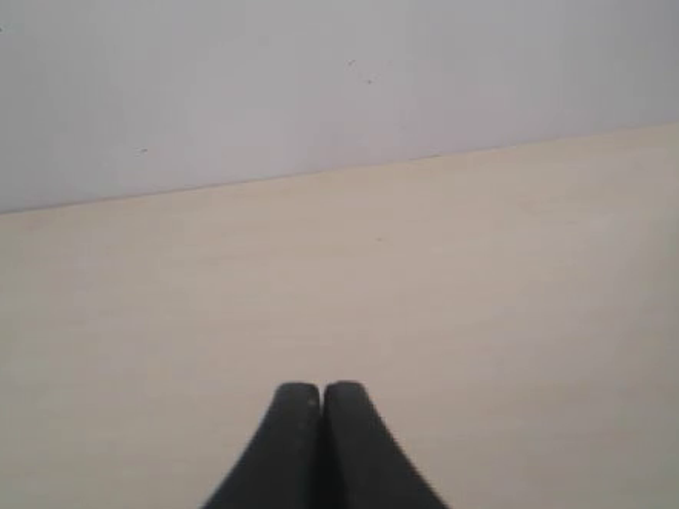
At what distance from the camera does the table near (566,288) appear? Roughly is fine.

The depth is 49 cm.

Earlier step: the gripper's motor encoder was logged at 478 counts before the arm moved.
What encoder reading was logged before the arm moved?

478 counts

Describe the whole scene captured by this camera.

A bare, pale wood-toned surface fills most of the view, with a plain light grey-white area behind it marked by a few small dark specks. Two dark gripper fingers reach in from the bottom edge, and no loose objects are resting on the surface.

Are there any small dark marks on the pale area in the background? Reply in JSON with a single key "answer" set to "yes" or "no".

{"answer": "yes"}

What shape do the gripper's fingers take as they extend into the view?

They taper, getting narrower toward their rounded tips.

